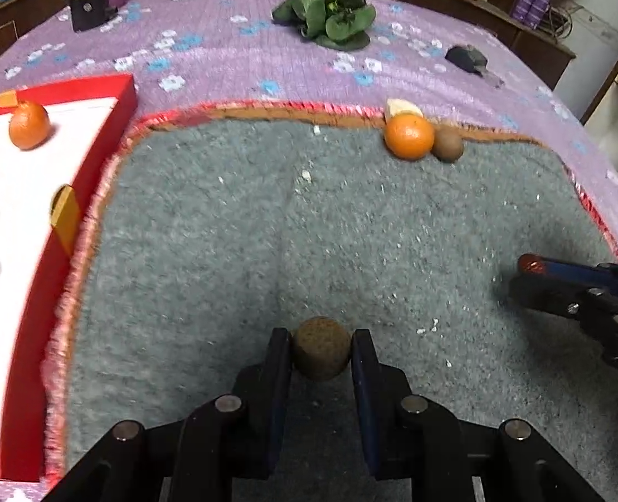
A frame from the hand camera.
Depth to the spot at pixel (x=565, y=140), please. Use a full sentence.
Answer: Along the camera's viewing axis, the spot at pixel (x=565, y=140) is 0.327 metres out.
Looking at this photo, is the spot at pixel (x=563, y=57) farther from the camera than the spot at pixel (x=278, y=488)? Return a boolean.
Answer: True
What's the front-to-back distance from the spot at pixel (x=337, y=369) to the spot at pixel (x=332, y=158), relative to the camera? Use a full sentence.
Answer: The extra depth of the spot at pixel (x=332, y=158) over the spot at pixel (x=337, y=369) is 0.096 metres.
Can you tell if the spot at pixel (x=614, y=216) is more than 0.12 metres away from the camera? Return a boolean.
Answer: True
